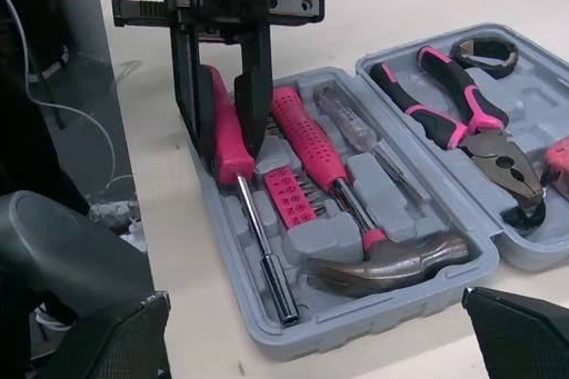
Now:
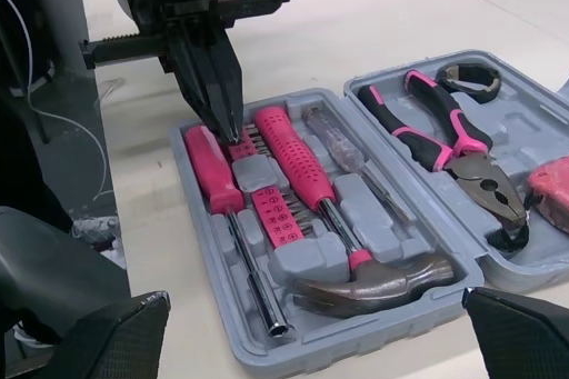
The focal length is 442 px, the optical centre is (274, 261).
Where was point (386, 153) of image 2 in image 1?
[399, 132]
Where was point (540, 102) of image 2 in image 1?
[558, 76]
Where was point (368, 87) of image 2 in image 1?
[380, 64]
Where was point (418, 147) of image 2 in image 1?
[432, 125]
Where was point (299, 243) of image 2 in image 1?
[312, 224]
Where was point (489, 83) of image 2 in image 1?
[505, 58]
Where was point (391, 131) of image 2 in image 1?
[404, 109]
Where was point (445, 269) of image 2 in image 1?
[459, 248]
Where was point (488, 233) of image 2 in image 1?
[504, 211]
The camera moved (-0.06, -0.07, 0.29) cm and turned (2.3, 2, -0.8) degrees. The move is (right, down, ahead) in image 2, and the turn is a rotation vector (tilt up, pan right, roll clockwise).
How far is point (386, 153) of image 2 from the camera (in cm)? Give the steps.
Same point in image 1: (399, 132)
Lens distortion: small
Corrected for the turn = (399, 132) rotated by (-2.3, -2, 0.8) degrees = (383, 154)
Disparity in x = 383 - 386 = -3 px, too small to triangulate
Depth by eye: about 26.5 cm
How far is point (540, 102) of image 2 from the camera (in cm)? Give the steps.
Same point in image 1: (558, 76)
Lens distortion: small
Corrected for the turn = (558, 76) rotated by (-2.3, -2, 0.8) degrees = (535, 104)
Disparity in x = 535 - 540 = -5 px, too small to triangulate
Depth by eye: about 28.9 cm
